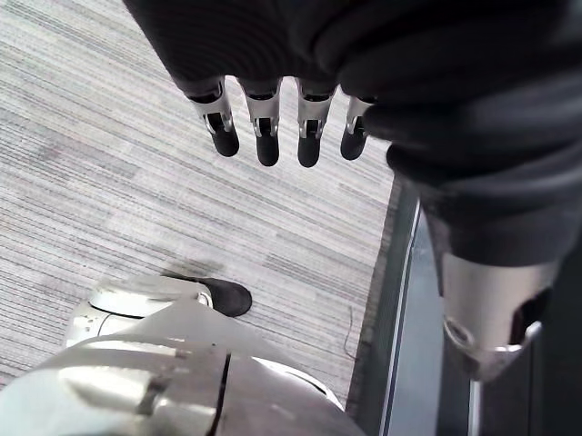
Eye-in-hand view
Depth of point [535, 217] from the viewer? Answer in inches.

About 2.4 in.

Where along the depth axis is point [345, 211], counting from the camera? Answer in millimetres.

Maybe 711 mm.

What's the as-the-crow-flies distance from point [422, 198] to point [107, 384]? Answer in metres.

That's roughly 0.095 m.

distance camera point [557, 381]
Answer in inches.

Estimated at 22.3 in.

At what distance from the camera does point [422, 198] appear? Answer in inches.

Maybe 2.9 in.

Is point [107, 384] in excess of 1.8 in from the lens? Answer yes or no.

yes

